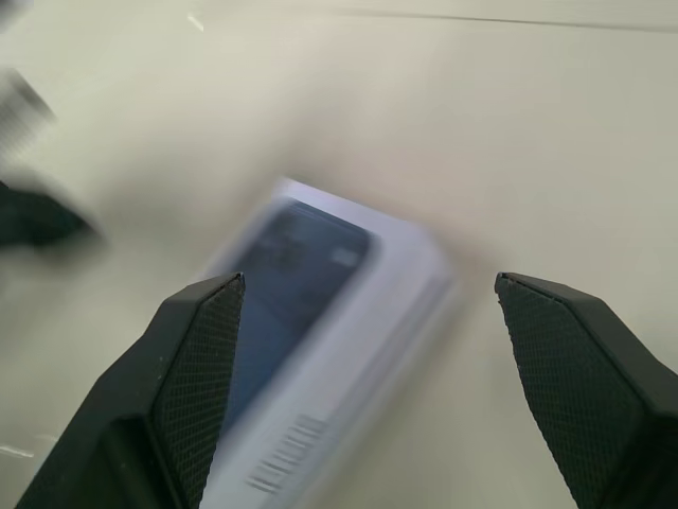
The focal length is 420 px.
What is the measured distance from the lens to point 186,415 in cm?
6.4

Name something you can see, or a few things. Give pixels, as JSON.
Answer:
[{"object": "lid", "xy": [307, 265]}]

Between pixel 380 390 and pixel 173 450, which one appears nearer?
pixel 173 450

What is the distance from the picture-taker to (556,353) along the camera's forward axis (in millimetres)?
76

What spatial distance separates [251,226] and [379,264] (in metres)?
0.072

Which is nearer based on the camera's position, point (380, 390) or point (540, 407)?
point (540, 407)

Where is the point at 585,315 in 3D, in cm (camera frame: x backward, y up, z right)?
(-7.1, -1.1, 4.3)

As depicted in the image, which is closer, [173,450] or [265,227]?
[173,450]

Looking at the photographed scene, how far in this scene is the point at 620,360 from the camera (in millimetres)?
63

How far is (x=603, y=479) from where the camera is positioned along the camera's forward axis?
6.4 centimetres

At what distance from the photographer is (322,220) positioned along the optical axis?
0.589ft

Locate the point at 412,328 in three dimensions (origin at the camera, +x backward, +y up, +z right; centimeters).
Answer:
(-15.1, -2.7, 2.8)

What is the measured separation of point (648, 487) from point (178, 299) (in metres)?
0.080

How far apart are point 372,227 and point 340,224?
15 mm

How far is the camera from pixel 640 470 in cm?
5.8

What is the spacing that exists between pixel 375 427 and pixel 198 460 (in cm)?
8.4

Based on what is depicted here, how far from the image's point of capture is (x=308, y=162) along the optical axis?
0.237 metres

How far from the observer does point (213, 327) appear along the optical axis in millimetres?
79
